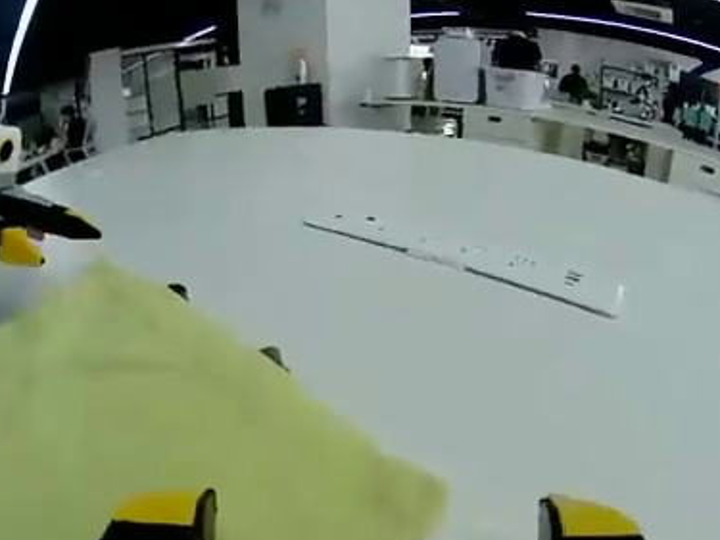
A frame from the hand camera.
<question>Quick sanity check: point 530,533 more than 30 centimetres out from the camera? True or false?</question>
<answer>false</answer>
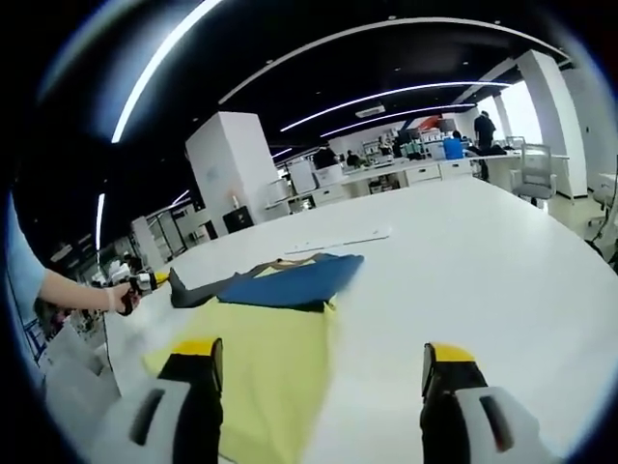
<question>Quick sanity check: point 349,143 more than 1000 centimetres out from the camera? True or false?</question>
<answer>false</answer>
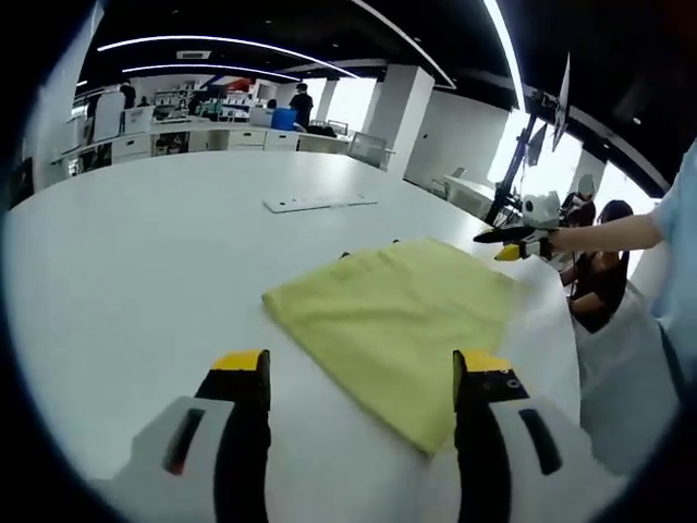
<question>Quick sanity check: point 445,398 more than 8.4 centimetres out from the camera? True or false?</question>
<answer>true</answer>
